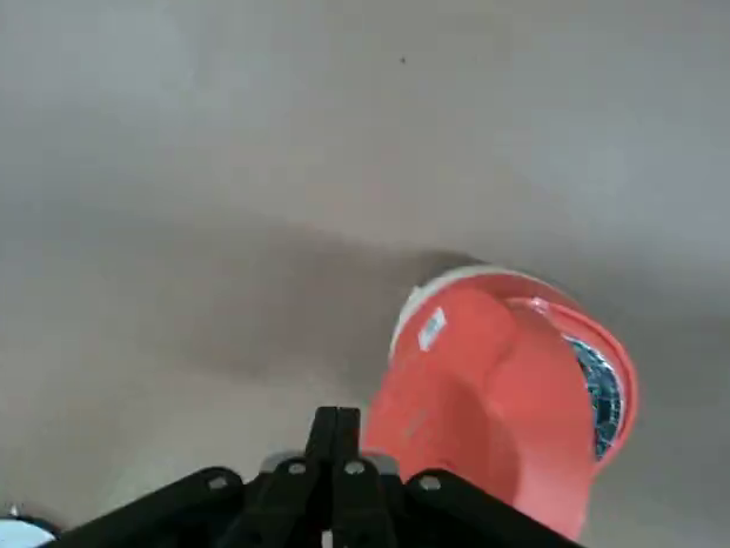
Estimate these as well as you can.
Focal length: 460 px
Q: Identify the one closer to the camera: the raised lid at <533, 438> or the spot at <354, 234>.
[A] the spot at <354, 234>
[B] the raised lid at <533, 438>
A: B
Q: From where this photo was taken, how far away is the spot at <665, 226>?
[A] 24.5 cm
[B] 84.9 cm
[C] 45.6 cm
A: C
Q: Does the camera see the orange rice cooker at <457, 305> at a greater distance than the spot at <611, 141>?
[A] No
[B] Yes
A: A
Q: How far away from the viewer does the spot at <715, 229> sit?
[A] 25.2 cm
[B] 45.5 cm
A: B
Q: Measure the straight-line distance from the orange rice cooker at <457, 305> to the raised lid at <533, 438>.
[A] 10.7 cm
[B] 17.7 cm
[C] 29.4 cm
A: A
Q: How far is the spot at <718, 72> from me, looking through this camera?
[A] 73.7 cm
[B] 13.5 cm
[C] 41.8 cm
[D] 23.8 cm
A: C
